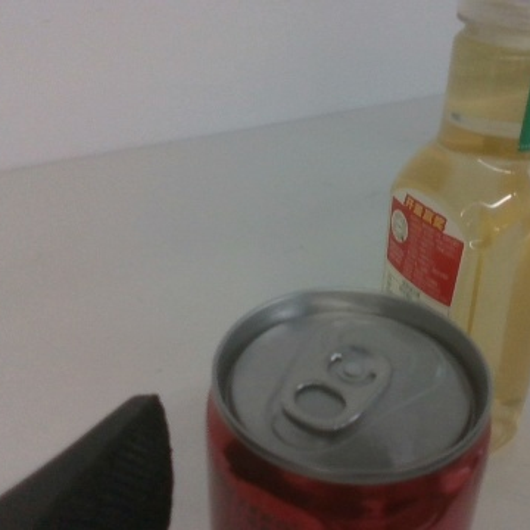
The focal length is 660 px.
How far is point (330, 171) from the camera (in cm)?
56.8
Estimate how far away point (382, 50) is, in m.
0.68
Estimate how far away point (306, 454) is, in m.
0.11
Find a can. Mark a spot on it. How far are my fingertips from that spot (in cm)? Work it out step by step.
Where the fingertips would meet: pixel (383, 428), depth ≈ 11.9 cm
Can: pixel (349, 399), depth ≈ 12.4 cm
Forward = object depth − fingertip depth = 12.4 − 11.9 = 0.5 cm
Right of the fingertips ≈ -0.6 cm
Down from the fingertips ≈ -0.4 cm
Distance = √(forward² + right² + down²) = √(0.5² + (-0.6)² + (-0.4)²) = 0.9 cm
